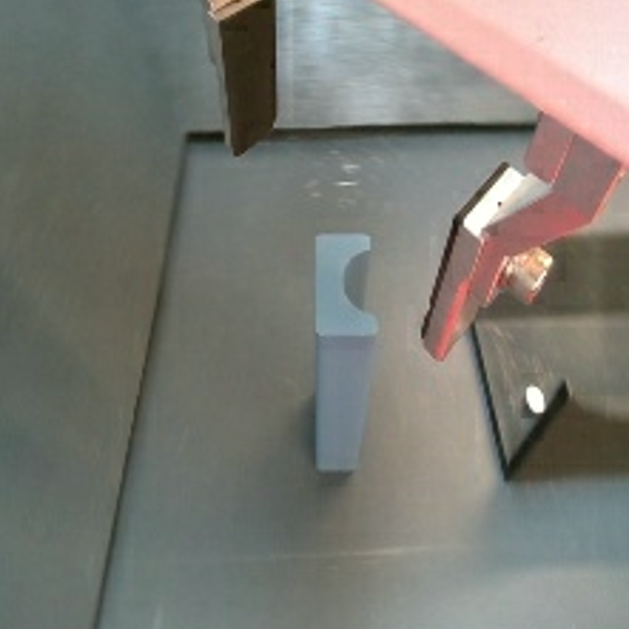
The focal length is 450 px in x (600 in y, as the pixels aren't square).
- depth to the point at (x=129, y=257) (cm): 28.3
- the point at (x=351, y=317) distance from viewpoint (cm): 17.0
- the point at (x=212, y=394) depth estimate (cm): 26.8
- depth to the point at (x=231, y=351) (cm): 28.2
